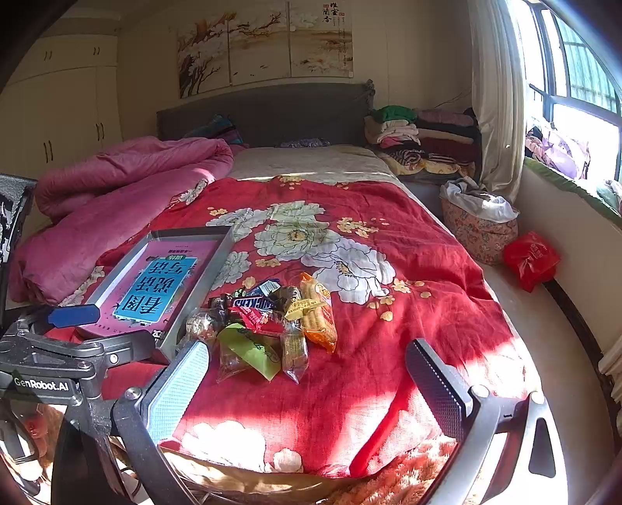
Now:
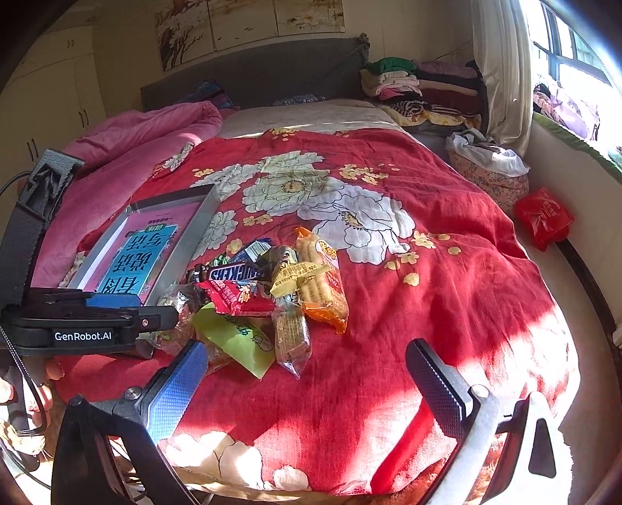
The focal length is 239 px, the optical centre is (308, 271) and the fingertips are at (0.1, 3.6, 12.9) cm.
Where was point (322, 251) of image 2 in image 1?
[319, 292]
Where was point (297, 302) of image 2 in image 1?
[300, 328]
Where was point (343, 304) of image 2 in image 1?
[333, 331]
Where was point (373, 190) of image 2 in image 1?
[364, 243]
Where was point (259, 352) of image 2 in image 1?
[269, 362]
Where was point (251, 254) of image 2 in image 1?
[264, 290]
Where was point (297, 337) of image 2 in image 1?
[299, 351]
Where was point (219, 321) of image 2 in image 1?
[240, 338]
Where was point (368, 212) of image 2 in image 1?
[357, 262]
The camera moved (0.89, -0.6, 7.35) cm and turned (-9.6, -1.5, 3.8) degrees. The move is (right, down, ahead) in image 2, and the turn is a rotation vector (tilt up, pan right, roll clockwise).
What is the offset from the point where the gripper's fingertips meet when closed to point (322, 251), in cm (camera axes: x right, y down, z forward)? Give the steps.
Same point in image 1: (319, 292)
Lens distortion: small
Corrected for the turn = (319, 292) rotated by (9.6, 1.5, -3.8) degrees = (325, 251)
Parallax in x = 325 - 322 = 3 px, too small to triangulate
Depth by eye ~ 21.8 cm
Right of the camera = (x - centre x) * depth / focal length = (322 - 308) * 21.8 / 239 = 1.3 cm
Down from the camera = (y - centre y) * depth / focal length = (251 - 271) * 21.8 / 239 = -1.8 cm
From the fingertips = (right, down, depth) - fingertips = (1.3, -1.8, 21.8) - (0.1, 3.6, 12.9) = (1.2, -5.4, 8.9) cm
Between the fingers? no
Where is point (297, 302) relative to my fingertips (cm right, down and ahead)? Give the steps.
Same point in image 1: (300, 328)
Lens distortion: small
Corrected for the turn = (300, 328) rotated by (9.6, 1.5, -3.8) degrees = (309, 287)
Parallax in y = 287 - 302 = -15 px
Pixels from centre = 287 - 271 = 16 px
Depth = (focal length * move down - pixels from centre * move ahead) / parallax = (239 * (-0.6) - 16 * 7.35) / (-15) = (-143.4 - 117.6) / (-15) = -261 / (-15) = 17.4 cm
Right of the camera = (x - centre x) * depth / focal length = (297 - 308) * 17.4 / 239 = -0.8 cm
Down from the camera = (y - centre y) * depth / focal length = (302 - 271) * 17.4 / 239 = 2.3 cm
From the fingertips = (right, down, depth) - fingertips = (-0.8, 2.3, 17.4) - (0.1, 3.6, 12.9) = (-0.9, -1.3, 4.5) cm
Between the fingers? no
